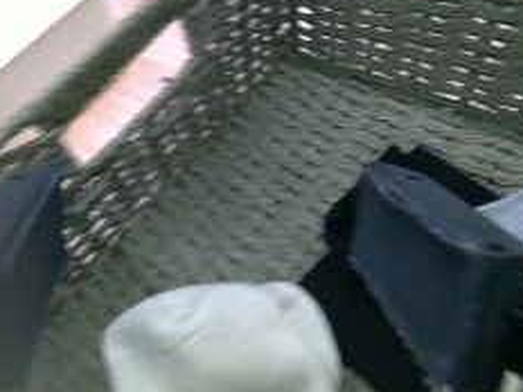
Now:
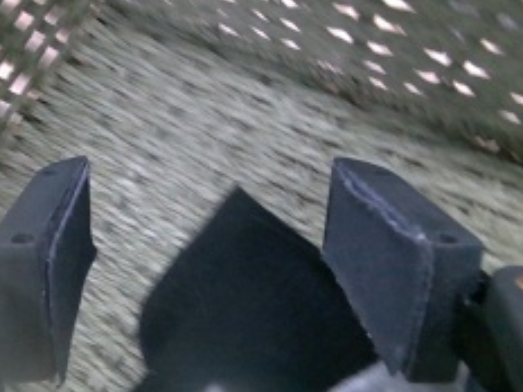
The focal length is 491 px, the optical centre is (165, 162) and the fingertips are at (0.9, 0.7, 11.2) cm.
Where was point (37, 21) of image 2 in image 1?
[260, 52]
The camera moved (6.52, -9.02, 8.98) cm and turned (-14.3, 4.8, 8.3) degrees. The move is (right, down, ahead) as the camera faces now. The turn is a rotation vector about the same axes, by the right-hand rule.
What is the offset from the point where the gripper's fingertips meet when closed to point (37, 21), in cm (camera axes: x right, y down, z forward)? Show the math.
Same point in image 1: (260, 52)
Lens distortion: small
Without the rotation = (260, 52) rotated by (14.3, -4.8, -8.3) degrees = (197, -96)
Shift in x = 197 − 37 = 160 px
Pixels from centre = 197 − 165 = 32 px
Depth = (focal length × move right − pixels from centre × move ahead) ÷ shift = (491 × 6.52 − 32 × 8.98) ÷ 160 = (3201.32 − 287.36) ÷ 160 = 2913.96 ÷ 160 = 18.2 cm
Right of the camera = (x − centre x) × depth ÷ focal length = (37 − 165) × 18.2 ÷ 491 = -4.7 cm
Down from the camera = (y − centre y) × depth ÷ focal length = (21 − 162) × 18.2 ÷ 491 = -5.2 cm
Offset = (right, down, depth) − fingertips = (-4.7, -5.2, 18.2) − (0.9, 0.7, 11.2) = (-5.6, -5.9, 7.0) cm
Between the fingers? no
